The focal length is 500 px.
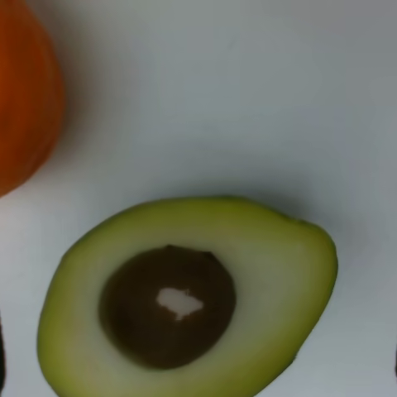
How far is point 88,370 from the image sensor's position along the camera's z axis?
5.67 inches

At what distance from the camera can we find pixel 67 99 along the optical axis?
0.553ft

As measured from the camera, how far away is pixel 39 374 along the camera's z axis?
187mm

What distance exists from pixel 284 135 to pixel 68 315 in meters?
0.09

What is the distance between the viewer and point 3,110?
12.3 centimetres

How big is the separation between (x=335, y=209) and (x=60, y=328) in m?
0.10

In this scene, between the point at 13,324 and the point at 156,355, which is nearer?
the point at 156,355

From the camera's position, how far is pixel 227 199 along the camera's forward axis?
15.3 centimetres

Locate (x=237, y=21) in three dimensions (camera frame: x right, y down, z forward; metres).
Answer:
(0.013, -0.058, 0.165)

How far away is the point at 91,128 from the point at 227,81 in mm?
49

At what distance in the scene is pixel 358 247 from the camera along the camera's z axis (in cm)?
18.0

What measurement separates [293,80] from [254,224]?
0.05 metres

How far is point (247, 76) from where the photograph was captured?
0.17 metres

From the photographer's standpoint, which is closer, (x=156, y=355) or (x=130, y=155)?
(x=156, y=355)

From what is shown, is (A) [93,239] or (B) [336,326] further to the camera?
(B) [336,326]

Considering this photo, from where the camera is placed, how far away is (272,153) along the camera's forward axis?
0.17 m

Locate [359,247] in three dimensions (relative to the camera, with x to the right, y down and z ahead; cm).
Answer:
(5.7, 1.8, 18.0)
